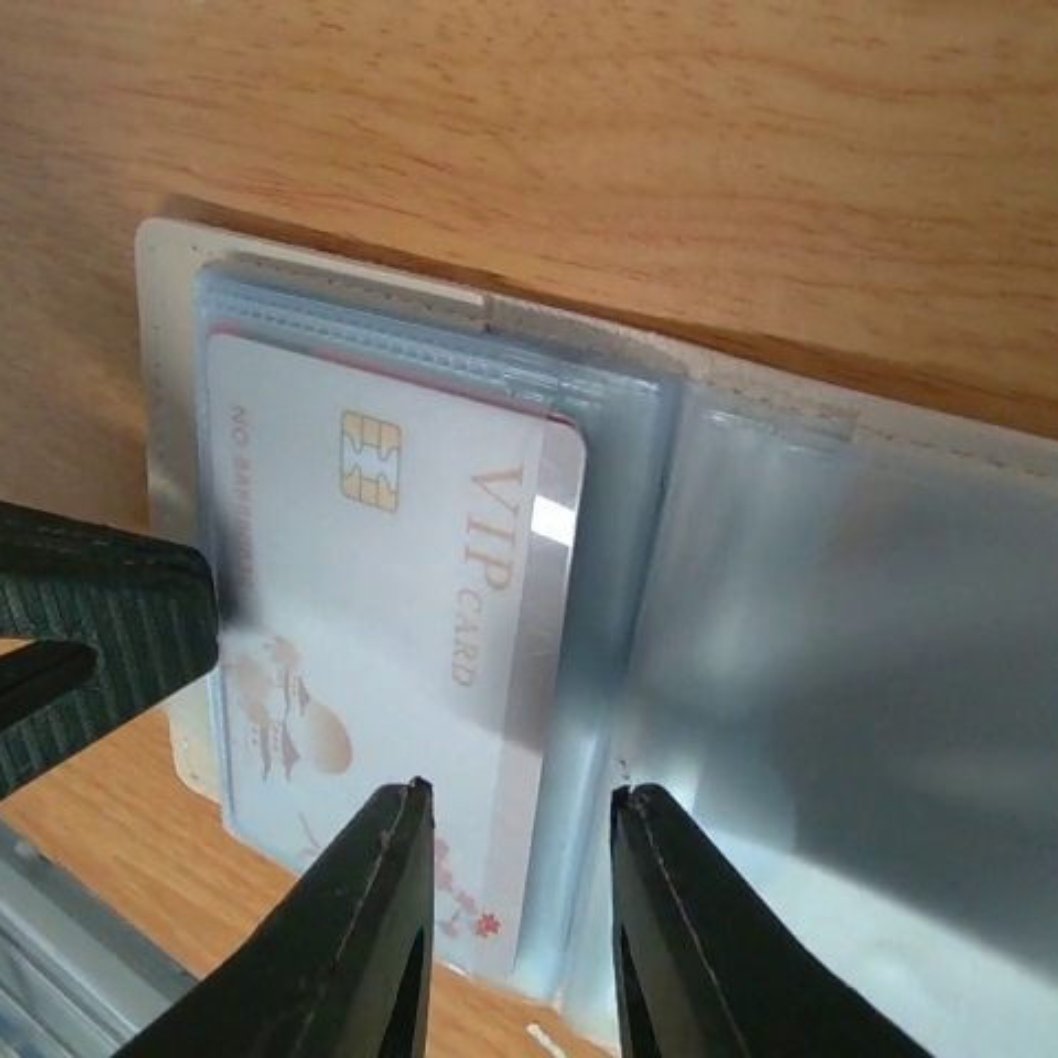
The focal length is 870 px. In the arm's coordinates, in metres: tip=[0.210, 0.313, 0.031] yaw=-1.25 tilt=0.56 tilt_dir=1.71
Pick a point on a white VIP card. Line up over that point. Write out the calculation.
White VIP card: at (393, 516)
Spot straight below the gripper: (576, 770)
Offset right in the picture ≈ -0.024 m
Offset up in the picture ≈ 0.029 m
Picture right, in the arm's axes = (cos(yaw), sin(yaw)) = (cos(-1.25), sin(-1.25)) = (0.315, -0.949)
Picture up, in the arm's axes = (-sin(yaw), cos(yaw)) = (0.949, 0.315)
Move = offset right × picture right + offset up × picture up = -0.024 × (0.315, -0.949) + 0.029 × (0.949, 0.315) = (0.020, 0.032) m
Target = tip + move = (0.210, 0.313) + (0.020, 0.032) = (0.230, 0.345) m
Distance to move = √(0.020² + 0.032²) = 0.038 m
Already lined up (within 0.02 m)? 0.038 ≥ 0.02, so no
